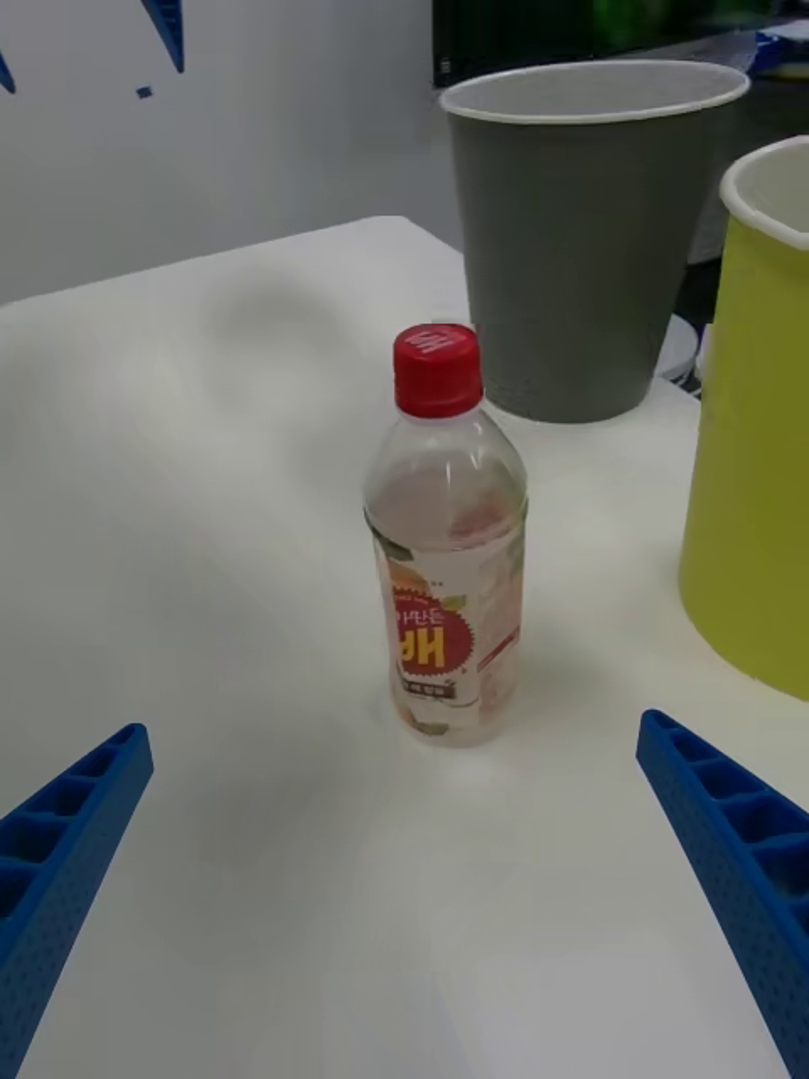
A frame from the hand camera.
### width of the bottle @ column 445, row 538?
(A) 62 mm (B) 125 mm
(A) 62 mm

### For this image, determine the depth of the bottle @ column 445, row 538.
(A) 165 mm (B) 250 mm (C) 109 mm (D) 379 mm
(B) 250 mm

